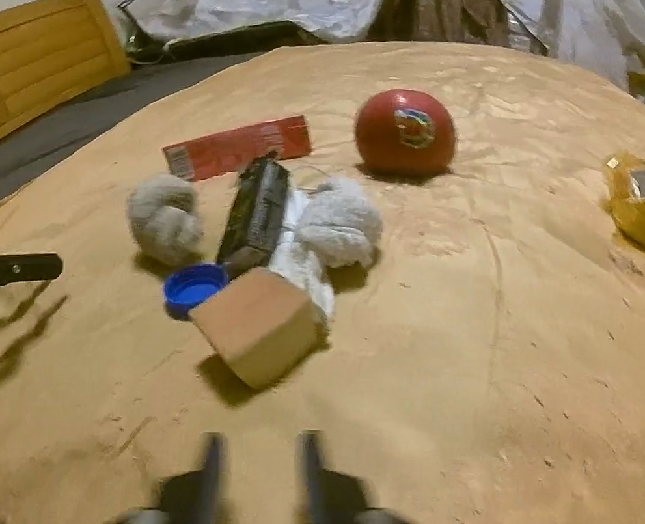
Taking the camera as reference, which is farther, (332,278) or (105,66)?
(105,66)

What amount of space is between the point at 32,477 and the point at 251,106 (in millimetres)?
559

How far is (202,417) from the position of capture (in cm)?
15.3

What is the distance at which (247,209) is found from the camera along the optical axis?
0.731ft

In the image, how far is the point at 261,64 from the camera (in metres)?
0.967

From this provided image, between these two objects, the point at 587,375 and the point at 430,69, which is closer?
the point at 587,375

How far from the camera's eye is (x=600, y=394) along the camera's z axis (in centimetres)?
14.0

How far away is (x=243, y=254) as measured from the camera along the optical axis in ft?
0.686

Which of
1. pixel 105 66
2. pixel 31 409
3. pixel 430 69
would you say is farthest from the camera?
pixel 105 66

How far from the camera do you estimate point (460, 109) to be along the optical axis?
0.473m

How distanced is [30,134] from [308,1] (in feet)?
4.701

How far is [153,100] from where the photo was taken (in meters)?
0.806

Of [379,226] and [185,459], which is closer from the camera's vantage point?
[185,459]

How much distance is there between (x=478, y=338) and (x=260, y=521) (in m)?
0.123

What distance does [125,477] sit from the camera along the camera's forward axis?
0.130 metres

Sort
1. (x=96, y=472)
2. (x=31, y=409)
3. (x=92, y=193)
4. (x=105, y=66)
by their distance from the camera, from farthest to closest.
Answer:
(x=105, y=66)
(x=92, y=193)
(x=31, y=409)
(x=96, y=472)

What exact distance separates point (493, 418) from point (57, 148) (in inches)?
32.67

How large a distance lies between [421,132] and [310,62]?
0.742 m

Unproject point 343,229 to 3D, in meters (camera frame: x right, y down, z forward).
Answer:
(0.011, -0.017, 0.205)

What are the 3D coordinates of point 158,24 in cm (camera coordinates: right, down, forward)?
(-67.6, -113.0, 147.9)

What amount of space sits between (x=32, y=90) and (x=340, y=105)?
1.262 metres

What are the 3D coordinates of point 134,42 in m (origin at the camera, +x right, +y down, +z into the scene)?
(-0.788, -1.051, 1.477)

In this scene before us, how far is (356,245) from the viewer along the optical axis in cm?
20.5
